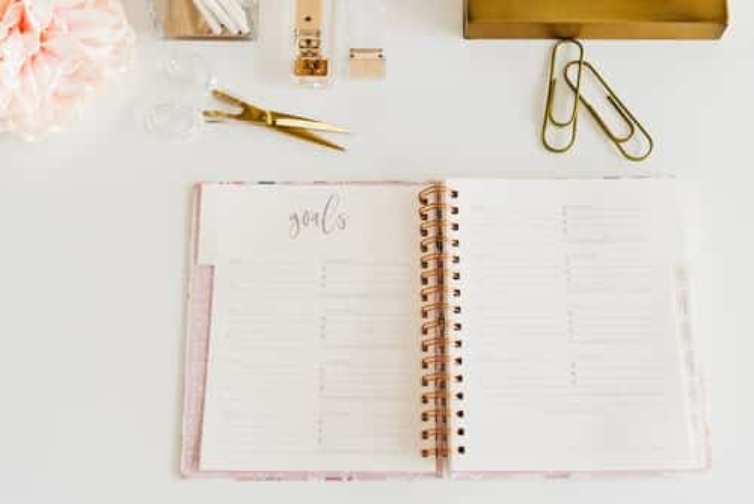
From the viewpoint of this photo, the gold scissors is 88 cm away.
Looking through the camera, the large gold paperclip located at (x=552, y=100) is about 88 cm away.
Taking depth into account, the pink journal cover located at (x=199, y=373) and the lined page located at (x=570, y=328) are 27 cm apart.
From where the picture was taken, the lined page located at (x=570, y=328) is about 84 cm away.
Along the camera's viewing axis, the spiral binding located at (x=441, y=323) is 84 cm out.
